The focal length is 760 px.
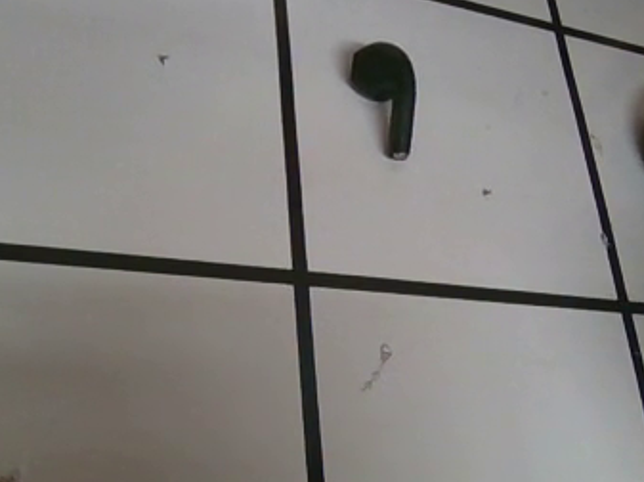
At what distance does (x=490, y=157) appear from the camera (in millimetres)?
221

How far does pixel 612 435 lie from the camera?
0.638 ft

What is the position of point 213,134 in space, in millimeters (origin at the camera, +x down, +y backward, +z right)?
(-26, -188, -27)

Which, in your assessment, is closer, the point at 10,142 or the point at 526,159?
the point at 10,142

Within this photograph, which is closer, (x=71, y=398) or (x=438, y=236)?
(x=71, y=398)

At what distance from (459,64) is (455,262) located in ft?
0.22

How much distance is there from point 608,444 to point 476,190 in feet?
0.25

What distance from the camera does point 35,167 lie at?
166 mm

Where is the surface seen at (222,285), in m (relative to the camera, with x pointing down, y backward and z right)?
(0.010, -0.170, -0.022)

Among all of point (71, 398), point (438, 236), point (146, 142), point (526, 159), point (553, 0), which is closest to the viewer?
point (71, 398)

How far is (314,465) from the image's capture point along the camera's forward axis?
0.16 meters

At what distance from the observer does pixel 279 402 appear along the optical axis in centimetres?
16.3

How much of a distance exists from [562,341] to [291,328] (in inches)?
3.05

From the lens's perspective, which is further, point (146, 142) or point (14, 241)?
point (146, 142)

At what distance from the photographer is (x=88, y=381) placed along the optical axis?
0.490ft

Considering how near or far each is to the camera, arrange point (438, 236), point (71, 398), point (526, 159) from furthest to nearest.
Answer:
point (526, 159)
point (438, 236)
point (71, 398)

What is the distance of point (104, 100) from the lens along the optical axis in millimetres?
180

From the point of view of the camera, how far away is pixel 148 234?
0.17 metres

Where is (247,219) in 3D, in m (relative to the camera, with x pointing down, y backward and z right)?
(-0.005, -0.181, -0.018)

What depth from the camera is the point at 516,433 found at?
0.18m

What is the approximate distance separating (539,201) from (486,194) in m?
0.02

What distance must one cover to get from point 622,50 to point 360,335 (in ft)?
0.52

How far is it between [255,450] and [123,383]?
0.101 feet
